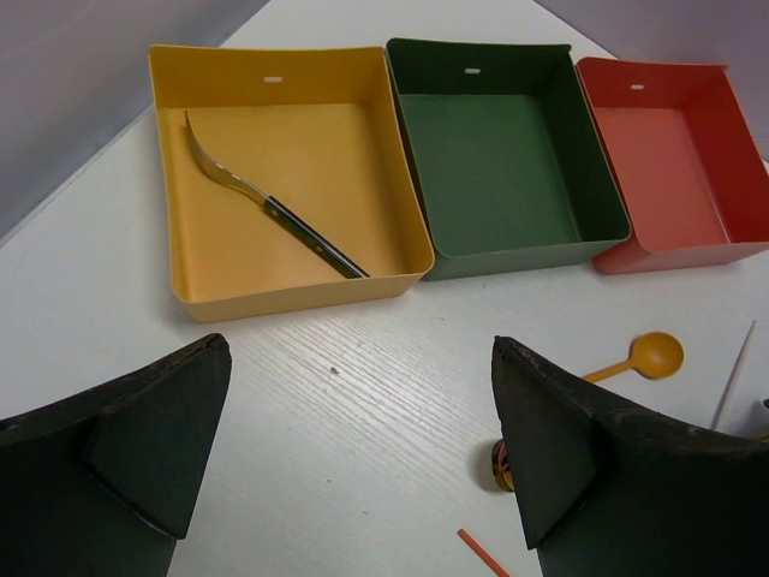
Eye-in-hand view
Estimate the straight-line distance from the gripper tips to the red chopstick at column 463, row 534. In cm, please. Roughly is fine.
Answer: 27 centimetres
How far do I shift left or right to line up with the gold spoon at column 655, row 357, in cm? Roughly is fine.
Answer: right 26 centimetres
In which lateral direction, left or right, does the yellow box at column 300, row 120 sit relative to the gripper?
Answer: left
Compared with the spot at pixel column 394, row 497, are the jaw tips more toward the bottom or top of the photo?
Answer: top
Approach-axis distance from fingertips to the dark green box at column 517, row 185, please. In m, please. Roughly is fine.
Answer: 0.29 metres
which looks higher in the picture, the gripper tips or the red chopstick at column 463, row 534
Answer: the gripper tips
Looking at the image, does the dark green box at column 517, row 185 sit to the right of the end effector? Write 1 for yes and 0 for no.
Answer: 1
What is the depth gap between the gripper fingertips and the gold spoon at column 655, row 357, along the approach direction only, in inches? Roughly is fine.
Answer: 6 inches
